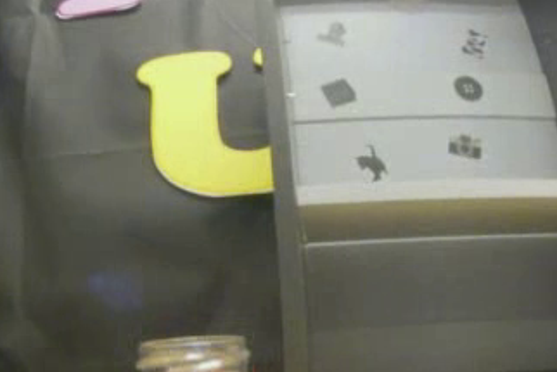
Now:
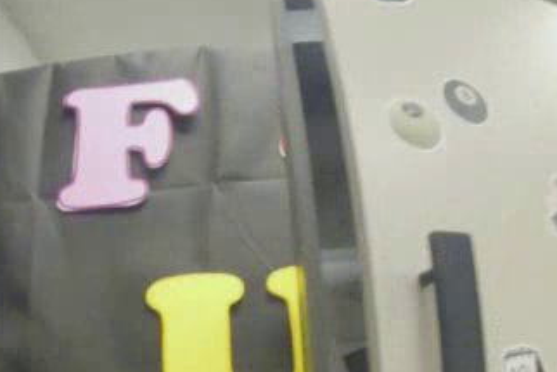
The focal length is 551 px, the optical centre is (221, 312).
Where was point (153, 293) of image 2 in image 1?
[144, 71]
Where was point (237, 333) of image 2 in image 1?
[224, 99]
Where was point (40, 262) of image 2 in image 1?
[38, 59]
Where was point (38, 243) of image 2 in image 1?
[37, 45]
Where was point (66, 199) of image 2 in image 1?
[65, 9]
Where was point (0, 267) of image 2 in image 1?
[1, 69]
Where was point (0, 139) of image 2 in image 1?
out of view
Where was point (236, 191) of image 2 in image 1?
out of view
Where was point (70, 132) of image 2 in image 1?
out of view
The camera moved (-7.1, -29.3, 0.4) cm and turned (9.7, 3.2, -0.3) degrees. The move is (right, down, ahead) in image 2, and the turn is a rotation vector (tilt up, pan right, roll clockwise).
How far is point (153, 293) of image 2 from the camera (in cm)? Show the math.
In image 1: (144, 71)
Lens distortion: too large to triangulate
Depth ≈ 95.9 cm
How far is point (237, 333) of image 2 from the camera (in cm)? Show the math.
In image 1: (224, 99)
Lens distortion: too large to triangulate
Depth ≈ 92.7 cm
